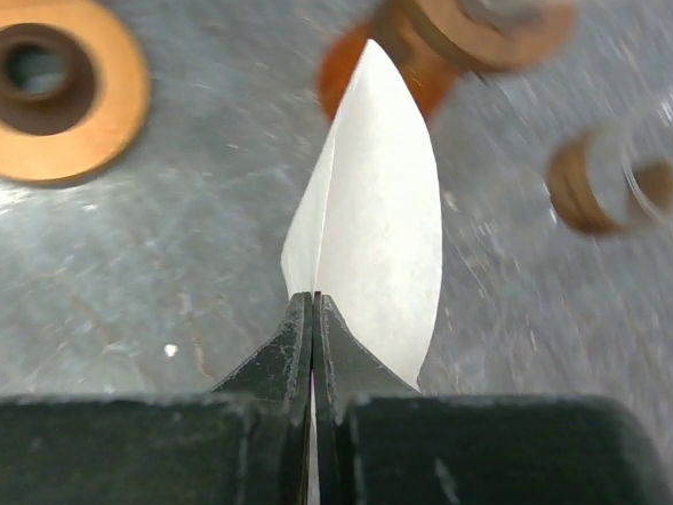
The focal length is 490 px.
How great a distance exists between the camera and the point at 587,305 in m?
0.41

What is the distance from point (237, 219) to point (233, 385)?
246 millimetres

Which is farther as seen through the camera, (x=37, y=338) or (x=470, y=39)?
(x=37, y=338)

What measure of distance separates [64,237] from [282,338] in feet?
0.77

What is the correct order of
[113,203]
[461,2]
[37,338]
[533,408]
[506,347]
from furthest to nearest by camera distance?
[506,347]
[113,203]
[37,338]
[461,2]
[533,408]

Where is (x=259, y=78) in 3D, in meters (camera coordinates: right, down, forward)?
(-0.053, -0.120, 0.336)

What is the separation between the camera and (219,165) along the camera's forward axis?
0.32 metres

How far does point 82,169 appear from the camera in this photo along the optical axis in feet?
0.92

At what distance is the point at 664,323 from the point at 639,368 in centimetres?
5.0

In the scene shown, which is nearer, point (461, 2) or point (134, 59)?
point (461, 2)

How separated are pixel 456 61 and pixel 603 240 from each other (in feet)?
0.89

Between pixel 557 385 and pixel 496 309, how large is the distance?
0.259 ft

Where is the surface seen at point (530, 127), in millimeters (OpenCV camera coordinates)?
(161, -104, 411)

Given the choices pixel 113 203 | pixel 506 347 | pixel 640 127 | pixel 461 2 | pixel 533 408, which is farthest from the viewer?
pixel 640 127

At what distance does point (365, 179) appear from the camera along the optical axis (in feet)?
0.54

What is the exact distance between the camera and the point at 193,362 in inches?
11.77

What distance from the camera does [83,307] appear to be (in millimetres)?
282

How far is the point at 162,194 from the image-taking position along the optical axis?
305 millimetres

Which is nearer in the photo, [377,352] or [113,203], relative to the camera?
[377,352]

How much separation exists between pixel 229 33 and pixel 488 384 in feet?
1.02

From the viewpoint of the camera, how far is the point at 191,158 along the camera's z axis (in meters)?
0.31

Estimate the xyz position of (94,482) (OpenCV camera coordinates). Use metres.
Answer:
(-0.015, 0.015, 0.031)

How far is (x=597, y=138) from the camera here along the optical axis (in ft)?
0.92
